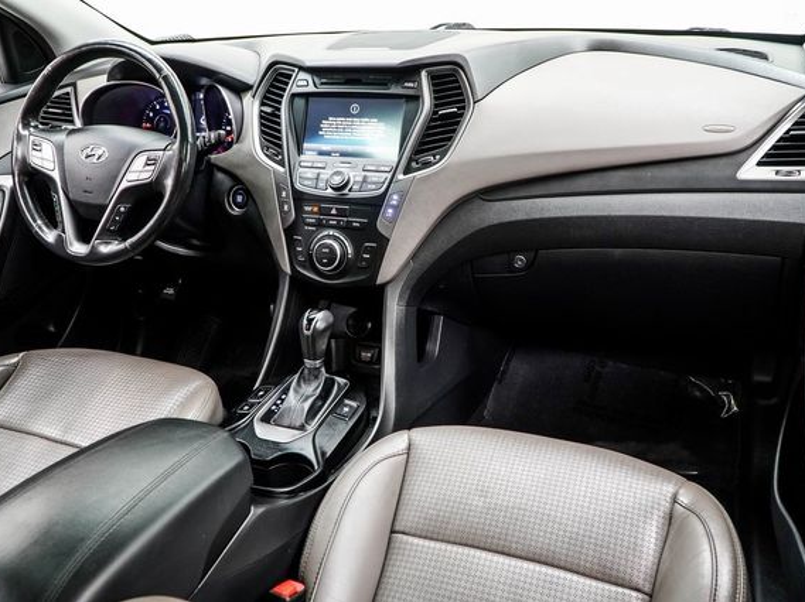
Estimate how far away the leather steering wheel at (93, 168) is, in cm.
114.9
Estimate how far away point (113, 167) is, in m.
1.099
